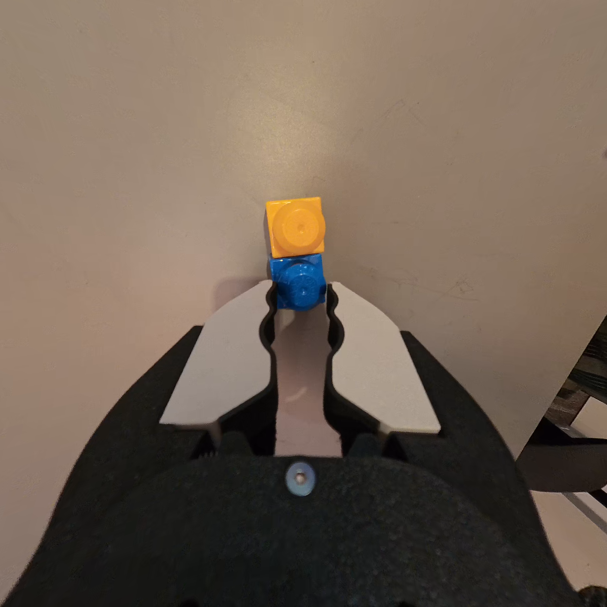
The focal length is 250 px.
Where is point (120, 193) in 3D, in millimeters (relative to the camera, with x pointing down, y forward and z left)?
(-70, 161, 116)

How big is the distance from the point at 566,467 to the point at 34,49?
71.2 centimetres

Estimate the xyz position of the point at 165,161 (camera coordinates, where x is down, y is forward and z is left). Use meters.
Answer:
(-0.089, 0.160, 0.086)

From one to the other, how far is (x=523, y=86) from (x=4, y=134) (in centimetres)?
32.9

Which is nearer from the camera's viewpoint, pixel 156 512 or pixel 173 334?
pixel 156 512

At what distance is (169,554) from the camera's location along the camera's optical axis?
40mm

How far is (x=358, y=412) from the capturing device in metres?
0.066

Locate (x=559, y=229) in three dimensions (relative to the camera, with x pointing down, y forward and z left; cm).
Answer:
(-6.2, 21.3, -21.4)

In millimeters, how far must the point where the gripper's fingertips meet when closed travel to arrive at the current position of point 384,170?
108

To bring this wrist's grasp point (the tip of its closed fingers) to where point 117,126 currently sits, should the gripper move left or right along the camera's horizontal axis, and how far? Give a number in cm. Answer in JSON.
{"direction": "left", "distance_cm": 11.0}

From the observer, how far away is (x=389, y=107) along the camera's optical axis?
0.554ft

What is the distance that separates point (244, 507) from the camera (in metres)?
0.045

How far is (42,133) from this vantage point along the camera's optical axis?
147 millimetres

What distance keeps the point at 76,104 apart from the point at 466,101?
0.244 metres

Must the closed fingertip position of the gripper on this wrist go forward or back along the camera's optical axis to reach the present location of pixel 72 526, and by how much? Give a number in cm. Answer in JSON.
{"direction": "back", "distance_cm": 9.8}

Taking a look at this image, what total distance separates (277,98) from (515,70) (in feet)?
0.538

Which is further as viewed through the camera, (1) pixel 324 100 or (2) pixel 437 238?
(2) pixel 437 238

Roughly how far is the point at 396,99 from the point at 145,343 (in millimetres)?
246

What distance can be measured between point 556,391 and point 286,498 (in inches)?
13.86

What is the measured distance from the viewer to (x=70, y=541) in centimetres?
4.4

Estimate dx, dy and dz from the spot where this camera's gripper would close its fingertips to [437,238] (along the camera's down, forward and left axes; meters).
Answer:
(-0.042, 0.057, -0.106)

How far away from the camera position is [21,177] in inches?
5.96

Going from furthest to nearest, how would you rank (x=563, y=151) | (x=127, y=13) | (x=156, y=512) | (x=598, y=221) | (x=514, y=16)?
(x=598, y=221), (x=563, y=151), (x=514, y=16), (x=127, y=13), (x=156, y=512)

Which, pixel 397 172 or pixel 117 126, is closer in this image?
pixel 117 126

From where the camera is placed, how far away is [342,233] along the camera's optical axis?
0.189 m

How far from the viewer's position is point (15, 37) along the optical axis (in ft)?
0.440

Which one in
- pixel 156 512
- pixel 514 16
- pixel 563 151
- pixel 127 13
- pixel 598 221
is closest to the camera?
pixel 156 512
